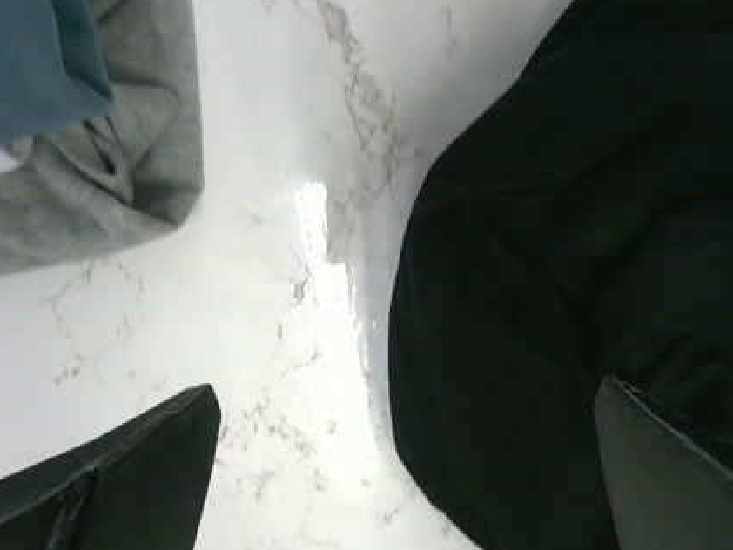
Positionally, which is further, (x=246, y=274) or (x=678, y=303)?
(x=246, y=274)

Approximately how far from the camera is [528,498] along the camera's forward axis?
0.947 feet

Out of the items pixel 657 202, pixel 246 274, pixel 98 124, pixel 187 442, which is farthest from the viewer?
pixel 246 274

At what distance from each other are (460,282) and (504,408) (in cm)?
5.6

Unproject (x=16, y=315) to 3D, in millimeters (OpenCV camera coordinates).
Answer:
(-168, 20, 336)

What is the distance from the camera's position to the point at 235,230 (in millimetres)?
323

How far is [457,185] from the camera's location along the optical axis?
10.30 inches

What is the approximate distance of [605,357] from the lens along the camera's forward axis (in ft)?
0.916

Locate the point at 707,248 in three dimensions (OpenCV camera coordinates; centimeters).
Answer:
(13.4, -1.1, 26.0)

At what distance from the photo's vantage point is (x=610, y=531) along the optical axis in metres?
0.293

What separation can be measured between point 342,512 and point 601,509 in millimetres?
133

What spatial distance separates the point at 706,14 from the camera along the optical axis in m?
0.266

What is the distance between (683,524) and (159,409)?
9.1cm

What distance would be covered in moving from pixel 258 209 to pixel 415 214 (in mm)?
88

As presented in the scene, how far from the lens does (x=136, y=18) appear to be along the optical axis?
29.7 centimetres

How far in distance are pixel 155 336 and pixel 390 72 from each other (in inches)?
6.56

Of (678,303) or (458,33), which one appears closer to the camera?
(678,303)

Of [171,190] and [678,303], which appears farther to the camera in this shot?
[171,190]

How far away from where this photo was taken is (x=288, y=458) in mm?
345

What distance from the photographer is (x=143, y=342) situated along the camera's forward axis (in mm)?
336

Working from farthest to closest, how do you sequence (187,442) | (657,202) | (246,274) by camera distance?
(246,274)
(657,202)
(187,442)

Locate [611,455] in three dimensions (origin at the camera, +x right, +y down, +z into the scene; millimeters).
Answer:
(50, 36, 133)

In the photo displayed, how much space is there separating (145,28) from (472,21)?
139 mm
